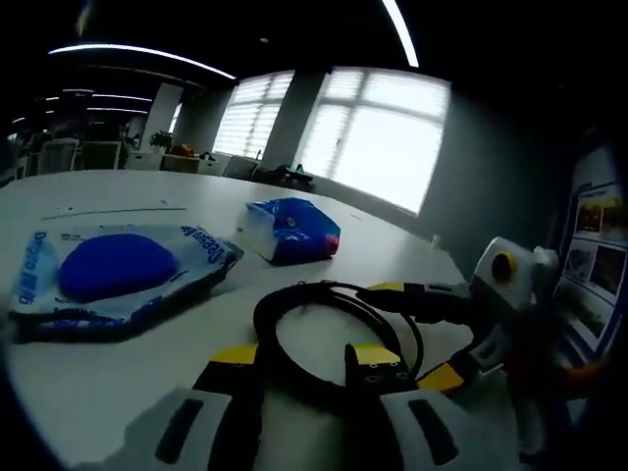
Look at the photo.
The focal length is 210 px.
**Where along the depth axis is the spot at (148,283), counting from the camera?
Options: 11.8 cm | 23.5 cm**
11.8 cm

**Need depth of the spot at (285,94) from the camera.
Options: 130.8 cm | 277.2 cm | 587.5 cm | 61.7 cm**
277.2 cm

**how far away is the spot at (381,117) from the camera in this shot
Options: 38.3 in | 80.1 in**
80.1 in

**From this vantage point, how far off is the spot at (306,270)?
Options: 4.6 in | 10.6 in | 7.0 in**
10.6 in

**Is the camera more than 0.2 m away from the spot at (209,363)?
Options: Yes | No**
No

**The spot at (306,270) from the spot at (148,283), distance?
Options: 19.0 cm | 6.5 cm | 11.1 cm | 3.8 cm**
19.0 cm

